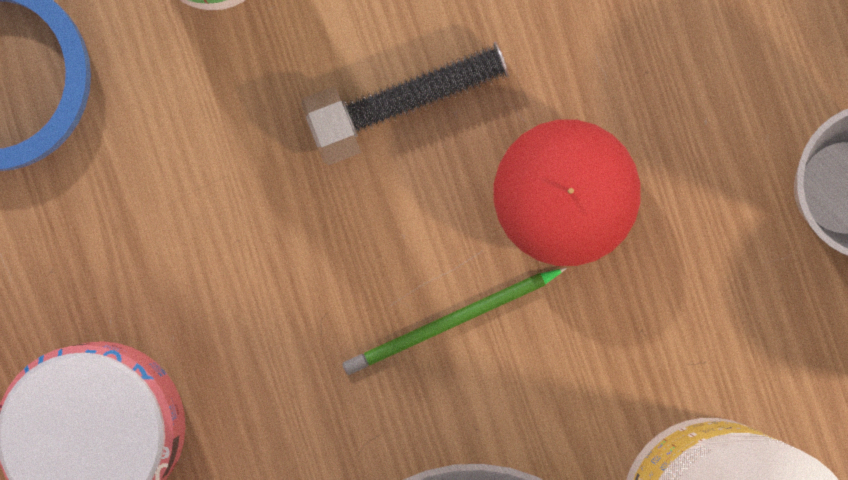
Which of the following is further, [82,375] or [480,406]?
[480,406]

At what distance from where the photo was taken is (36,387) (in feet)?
4.96

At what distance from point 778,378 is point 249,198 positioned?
0.28 metres

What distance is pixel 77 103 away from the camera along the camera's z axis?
62.93 inches

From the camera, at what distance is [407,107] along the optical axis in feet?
5.27

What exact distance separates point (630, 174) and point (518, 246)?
6.6 centimetres

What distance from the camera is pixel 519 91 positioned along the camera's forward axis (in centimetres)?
162.3

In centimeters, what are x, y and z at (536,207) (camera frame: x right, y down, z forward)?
(5.4, -1.6, 155.9)

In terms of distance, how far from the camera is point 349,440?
1621 mm

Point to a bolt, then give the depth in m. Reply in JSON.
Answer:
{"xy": [346, 119], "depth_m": 1.592}

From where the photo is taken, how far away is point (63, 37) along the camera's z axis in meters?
1.60

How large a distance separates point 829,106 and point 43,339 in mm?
413

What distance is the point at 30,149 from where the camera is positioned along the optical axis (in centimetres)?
159.8

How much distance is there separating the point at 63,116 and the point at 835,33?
39.0 cm

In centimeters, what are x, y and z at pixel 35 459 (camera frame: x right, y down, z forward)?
(-18.2, 10.3, 151.3)

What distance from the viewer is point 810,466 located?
1.38 m

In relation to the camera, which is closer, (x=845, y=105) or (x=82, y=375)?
(x=82, y=375)
